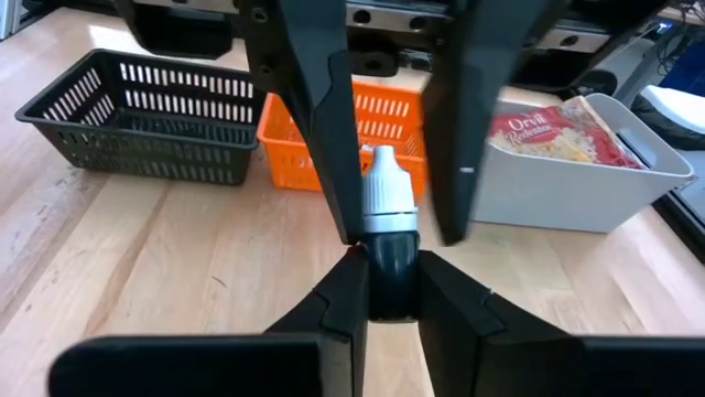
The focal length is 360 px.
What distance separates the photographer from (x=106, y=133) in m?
0.238

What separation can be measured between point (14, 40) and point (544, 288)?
57.4cm

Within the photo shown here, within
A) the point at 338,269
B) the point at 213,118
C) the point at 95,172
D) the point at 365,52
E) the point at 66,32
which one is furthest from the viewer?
the point at 66,32

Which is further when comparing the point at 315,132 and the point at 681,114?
the point at 681,114

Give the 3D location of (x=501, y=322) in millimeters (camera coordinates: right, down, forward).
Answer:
(26, 21, 61)

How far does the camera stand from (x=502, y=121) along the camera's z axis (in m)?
0.349

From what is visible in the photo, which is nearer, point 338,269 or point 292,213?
point 338,269

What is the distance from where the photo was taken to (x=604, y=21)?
0.418 feet

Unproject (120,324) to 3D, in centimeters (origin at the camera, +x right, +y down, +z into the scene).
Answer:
(-13.2, 7.0, 19.8)

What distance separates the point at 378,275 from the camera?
0.091m

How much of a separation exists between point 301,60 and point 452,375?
0.273 ft

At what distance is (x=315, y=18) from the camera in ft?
0.312

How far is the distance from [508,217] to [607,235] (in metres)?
0.111

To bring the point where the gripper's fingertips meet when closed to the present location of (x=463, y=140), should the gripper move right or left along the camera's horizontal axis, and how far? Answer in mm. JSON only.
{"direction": "right", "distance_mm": 20}

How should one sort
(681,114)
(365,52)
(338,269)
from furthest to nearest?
(681,114) > (365,52) > (338,269)

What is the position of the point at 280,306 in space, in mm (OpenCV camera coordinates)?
(-47, 67, 225)

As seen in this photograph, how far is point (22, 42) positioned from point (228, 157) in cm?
31.9

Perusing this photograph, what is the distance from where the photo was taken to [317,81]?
0.095 meters

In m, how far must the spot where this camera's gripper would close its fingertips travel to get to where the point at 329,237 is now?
0.165

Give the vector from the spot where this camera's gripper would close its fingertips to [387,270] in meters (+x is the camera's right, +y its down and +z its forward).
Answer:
(-0.002, 0.000, -0.018)

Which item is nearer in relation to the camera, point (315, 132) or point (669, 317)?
point (315, 132)

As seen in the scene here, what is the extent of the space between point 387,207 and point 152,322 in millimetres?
178

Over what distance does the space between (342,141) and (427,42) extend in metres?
0.060

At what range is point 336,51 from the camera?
9.6cm

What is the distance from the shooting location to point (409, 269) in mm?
92

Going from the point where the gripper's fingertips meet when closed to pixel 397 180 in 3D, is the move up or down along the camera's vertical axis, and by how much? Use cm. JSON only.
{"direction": "up", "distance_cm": 2.4}

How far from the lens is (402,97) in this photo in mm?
348
